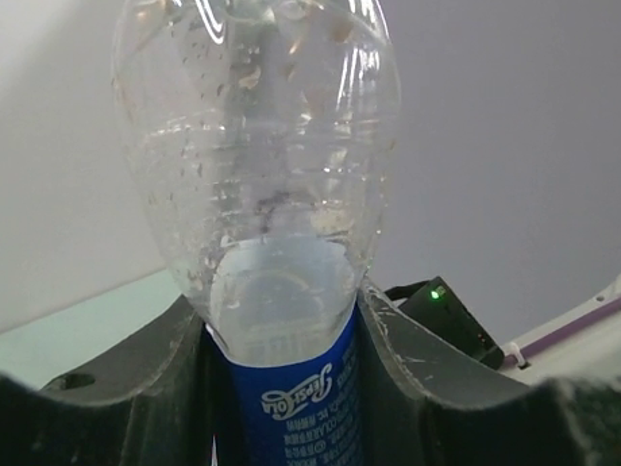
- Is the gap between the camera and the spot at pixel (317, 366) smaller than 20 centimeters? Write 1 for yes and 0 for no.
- 1
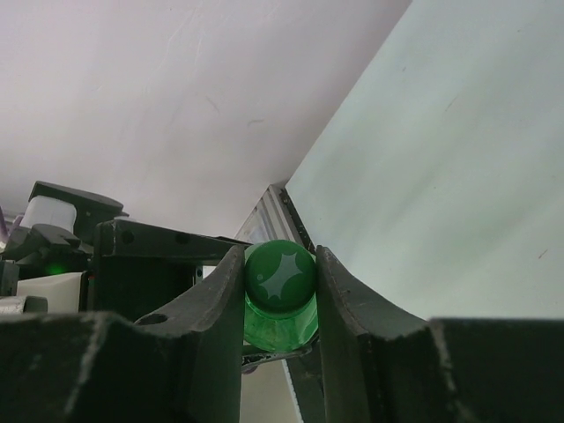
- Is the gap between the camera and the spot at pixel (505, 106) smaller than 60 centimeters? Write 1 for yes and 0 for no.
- 1
